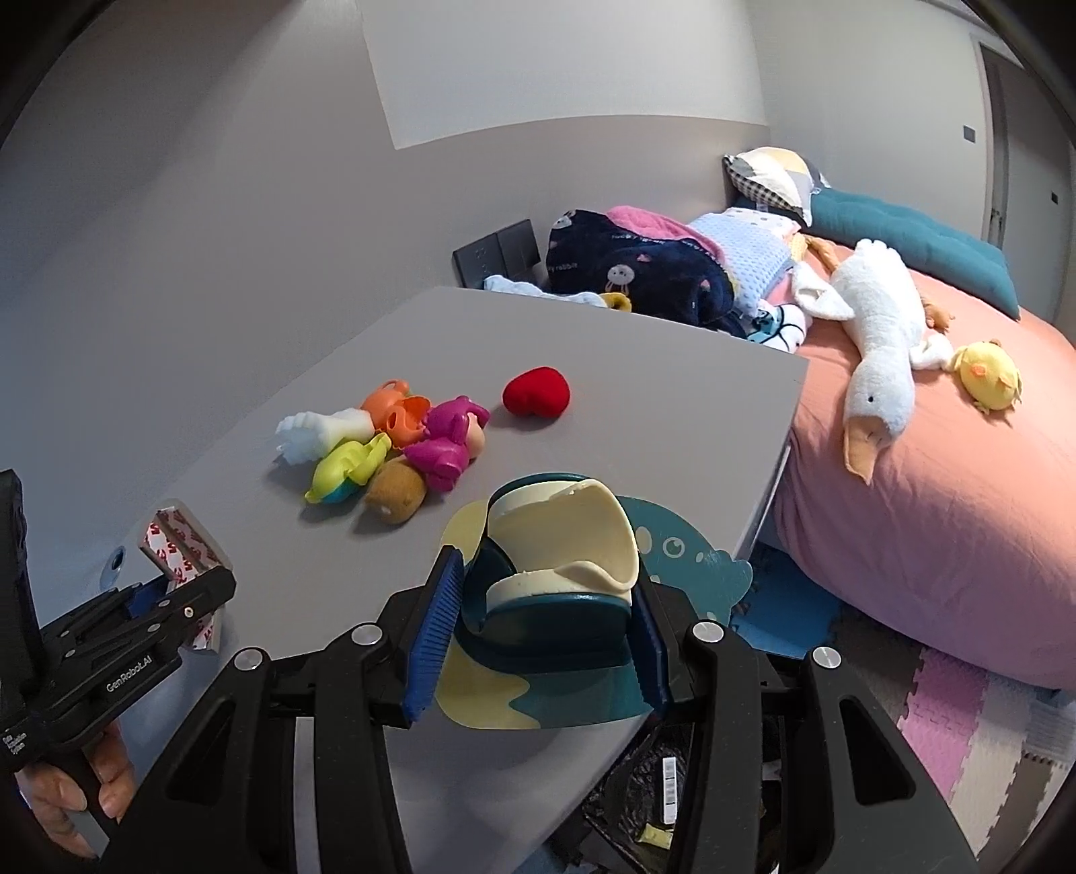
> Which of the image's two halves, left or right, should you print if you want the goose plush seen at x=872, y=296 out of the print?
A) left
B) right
A)
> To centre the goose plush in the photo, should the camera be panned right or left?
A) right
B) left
A)
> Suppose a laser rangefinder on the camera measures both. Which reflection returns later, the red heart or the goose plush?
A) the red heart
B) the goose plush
B)
